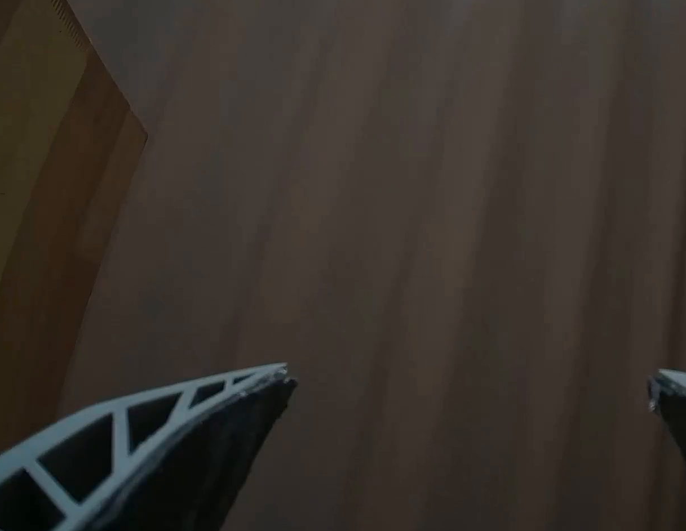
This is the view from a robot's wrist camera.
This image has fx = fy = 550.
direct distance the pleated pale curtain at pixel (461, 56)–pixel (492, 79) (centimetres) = 8.1
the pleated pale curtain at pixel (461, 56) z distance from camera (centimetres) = 98.5
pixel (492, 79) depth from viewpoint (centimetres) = 95.2
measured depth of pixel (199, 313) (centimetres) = 91.2
